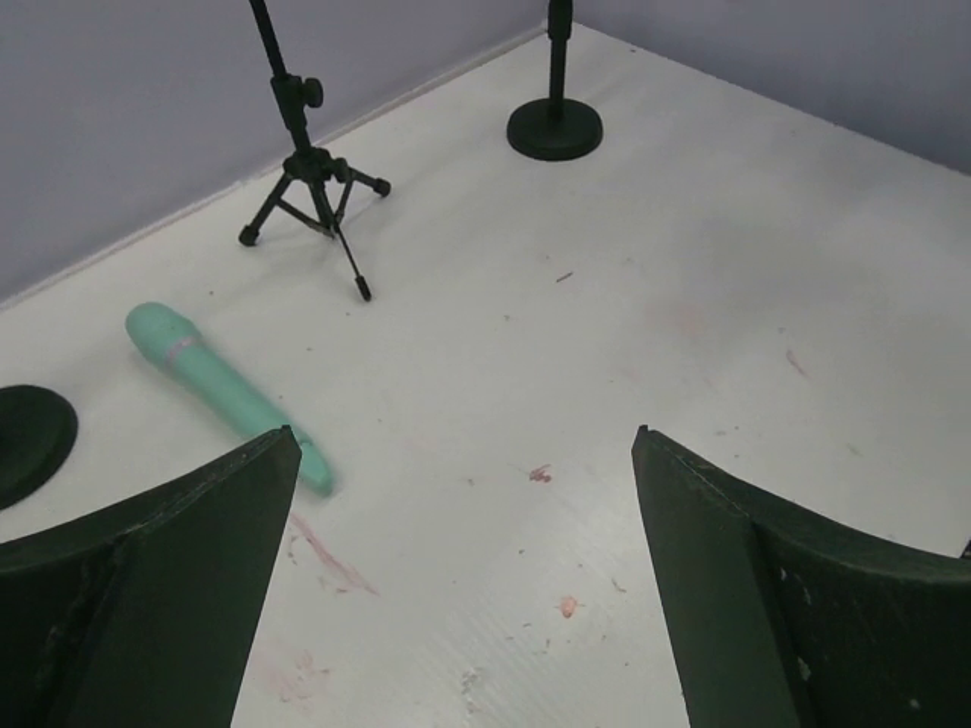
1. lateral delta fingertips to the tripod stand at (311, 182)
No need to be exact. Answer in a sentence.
With respect to the gripper tips, the lateral displacement of the tripod stand at (311, 182) is 0.15 m to the left.
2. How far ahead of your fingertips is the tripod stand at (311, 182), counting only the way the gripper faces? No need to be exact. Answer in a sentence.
Looking down the gripper's axis, the fingertips are behind the tripod stand at (311, 182) by 0.38 m.
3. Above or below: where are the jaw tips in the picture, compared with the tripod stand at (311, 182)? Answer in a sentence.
In the picture, the jaw tips are below the tripod stand at (311, 182).
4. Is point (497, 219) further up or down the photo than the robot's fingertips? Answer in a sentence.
Point (497, 219) is further up in the photo.
